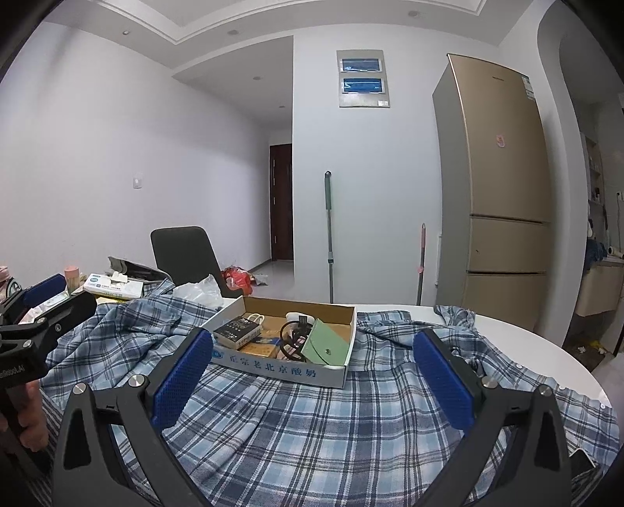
Q: Say how far the black chair at [185, 254] is from the small black box at [238, 332]. Measure in inches. A rough figure will do. Don't use digits.
A: Thirty-three inches
Q: The surface at [461, 95] or the green pouch at [326, 347]: which one is nearer the camera?
A: The green pouch at [326, 347]
Q: Give the depth of the black chair at [185, 254] relative to the camera. Measure in inches. A rough figure will do. Don't use digits.
A: Forty inches
Q: depth from camera for the small black box at [238, 332]
Measure in inches. A rough figure will do. Don't use digits.
A: Fourteen inches
Q: From the camera, how far is the gold fridge at [495, 187]? Measure in inches. A rough figure will do. Don't use digits.
A: Thirty-one inches
Q: Which is nearer in depth, the surface at [392, 456] or the surface at [389, 90]?
A: The surface at [392, 456]
Q: How far from the green pouch at [326, 347] is the gold fridge at [495, 187]? Measure in inches. A rough figure will do. Don't use digits.
A: Thirty-nine inches
